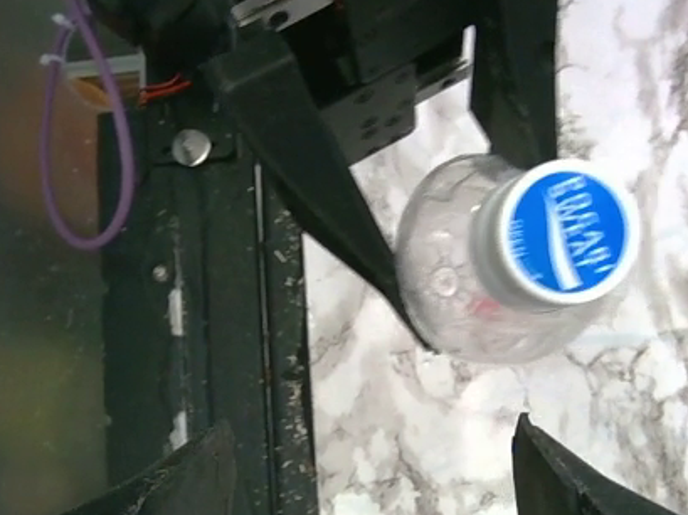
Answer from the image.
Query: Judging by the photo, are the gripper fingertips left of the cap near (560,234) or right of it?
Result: left
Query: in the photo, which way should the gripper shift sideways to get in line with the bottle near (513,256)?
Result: right
